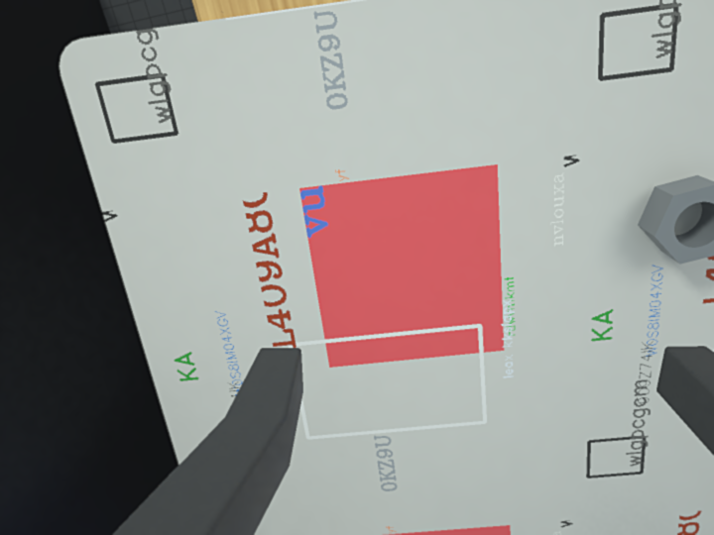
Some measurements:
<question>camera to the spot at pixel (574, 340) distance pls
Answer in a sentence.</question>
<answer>From where the picture was taken, the spot at pixel (574, 340) is about 278 mm away.</answer>
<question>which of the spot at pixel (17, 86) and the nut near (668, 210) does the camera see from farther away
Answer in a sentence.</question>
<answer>Of the pair the spot at pixel (17, 86) and the nut near (668, 210), the one farther out is the spot at pixel (17, 86).</answer>
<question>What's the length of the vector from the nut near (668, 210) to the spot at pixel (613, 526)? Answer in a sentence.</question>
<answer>The Euclidean distance from the nut near (668, 210) to the spot at pixel (613, 526) measures 195 mm.</answer>
